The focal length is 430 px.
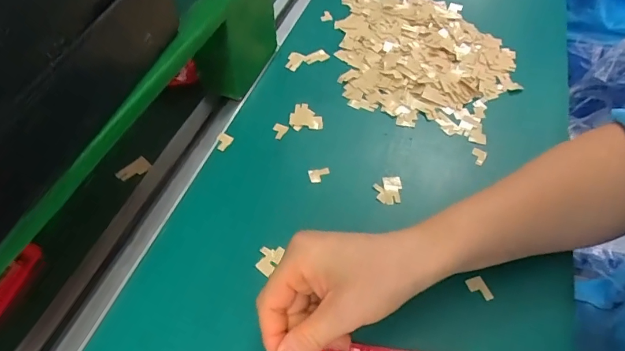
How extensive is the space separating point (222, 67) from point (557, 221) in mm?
298

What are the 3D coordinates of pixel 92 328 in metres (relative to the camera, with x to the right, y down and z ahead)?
(-0.154, 0.107, 0.299)

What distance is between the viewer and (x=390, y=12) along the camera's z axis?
1.675 ft

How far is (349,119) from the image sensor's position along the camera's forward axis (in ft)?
1.34

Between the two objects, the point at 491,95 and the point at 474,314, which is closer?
the point at 474,314

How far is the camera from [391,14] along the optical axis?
507 millimetres

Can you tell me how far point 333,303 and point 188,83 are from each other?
284 millimetres

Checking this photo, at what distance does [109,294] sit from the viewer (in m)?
0.31

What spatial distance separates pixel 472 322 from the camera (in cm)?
29.9

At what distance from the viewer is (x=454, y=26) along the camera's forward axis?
48.6cm

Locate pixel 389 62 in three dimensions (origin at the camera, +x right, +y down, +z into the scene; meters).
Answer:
(0.081, -0.119, 0.451)

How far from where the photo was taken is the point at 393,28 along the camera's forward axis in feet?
1.61

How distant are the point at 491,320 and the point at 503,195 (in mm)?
88

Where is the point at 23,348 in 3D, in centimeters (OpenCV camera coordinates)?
(-19.0, 11.4, 28.2)

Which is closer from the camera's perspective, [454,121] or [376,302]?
[376,302]

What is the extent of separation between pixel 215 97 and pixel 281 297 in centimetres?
24.7

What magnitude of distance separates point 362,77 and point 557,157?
7.95 inches

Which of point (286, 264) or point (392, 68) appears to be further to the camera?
point (392, 68)

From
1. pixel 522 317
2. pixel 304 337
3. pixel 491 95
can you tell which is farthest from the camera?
pixel 491 95

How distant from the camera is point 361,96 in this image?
427 millimetres

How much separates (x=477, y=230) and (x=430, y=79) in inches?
8.39

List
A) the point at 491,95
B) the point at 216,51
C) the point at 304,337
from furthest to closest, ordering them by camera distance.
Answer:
the point at 491,95 → the point at 216,51 → the point at 304,337

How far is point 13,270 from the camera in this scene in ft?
0.98
